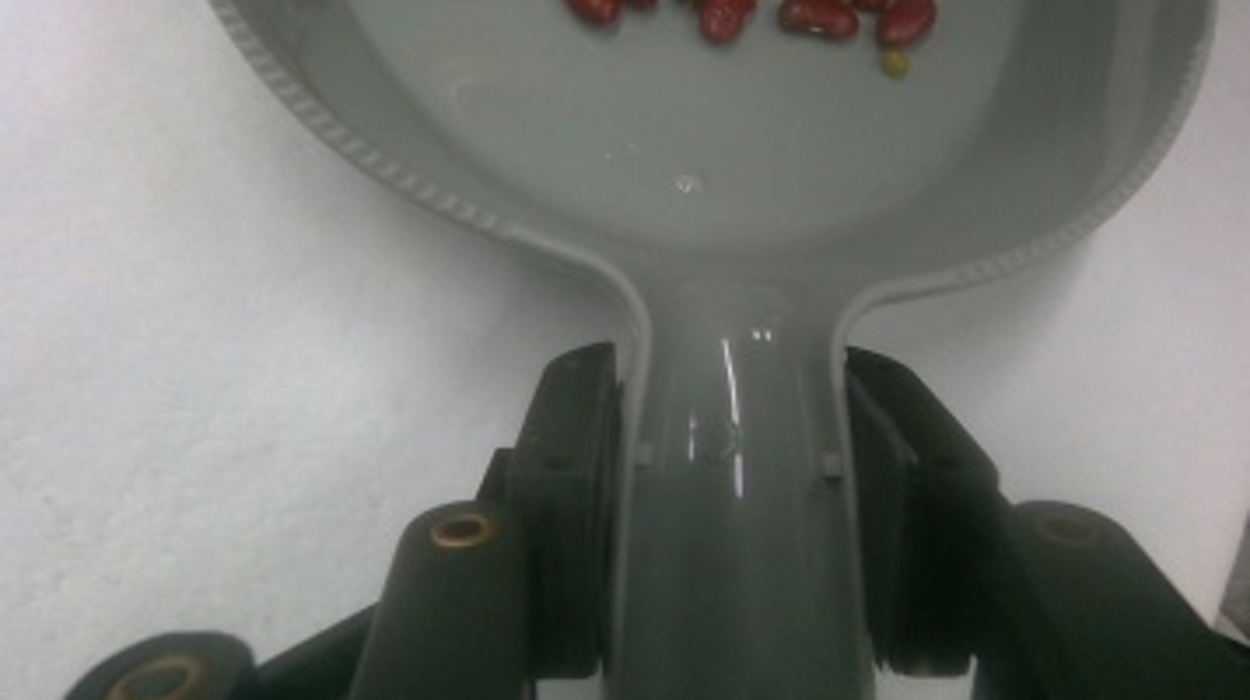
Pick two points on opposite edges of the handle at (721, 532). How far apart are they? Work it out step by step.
Real size ≈ 2.5 cm
Endpoints: (617, 532), (856, 532)
Size in the image = 856 - 617 = 239 px
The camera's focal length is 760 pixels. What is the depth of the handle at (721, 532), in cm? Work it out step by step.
Distance from the camera = focal length · real size / size in the image = 760 · 2.5 / 239 = 7.9 cm
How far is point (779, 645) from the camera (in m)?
0.072
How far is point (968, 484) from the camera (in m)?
0.071
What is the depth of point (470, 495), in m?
0.118
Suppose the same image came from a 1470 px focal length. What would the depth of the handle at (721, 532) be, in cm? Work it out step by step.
Distance from the camera = focal length · real size / size in the image = 1470 · 2.5 / 239 = 15.4 cm
